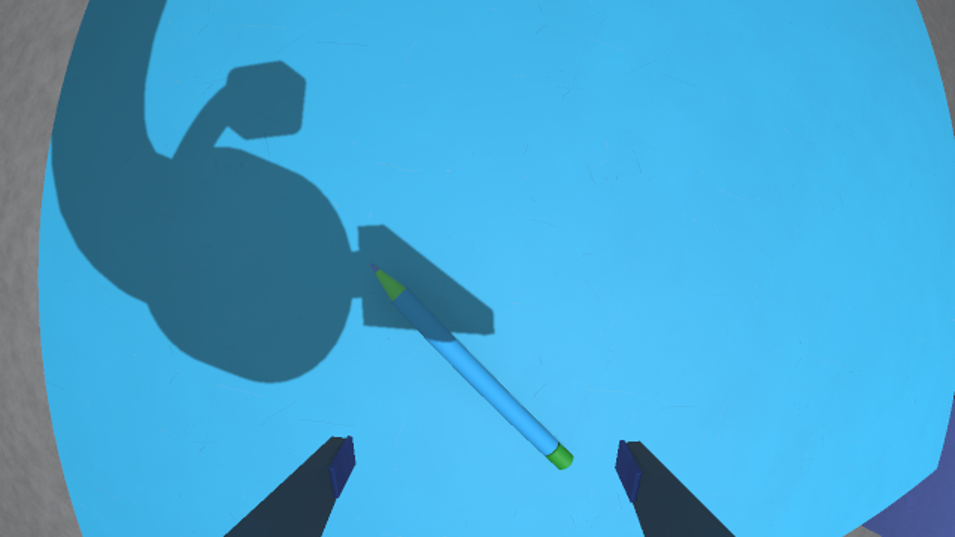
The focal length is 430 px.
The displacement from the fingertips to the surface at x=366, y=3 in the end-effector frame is 2.3 inches to the left, 6.6 inches up and 3.7 inches forward.
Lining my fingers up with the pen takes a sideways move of 0.2 inches to the left.
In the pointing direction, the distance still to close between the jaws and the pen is 2.7 inches.
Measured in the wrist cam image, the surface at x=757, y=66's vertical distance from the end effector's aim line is 6.3 inches up.
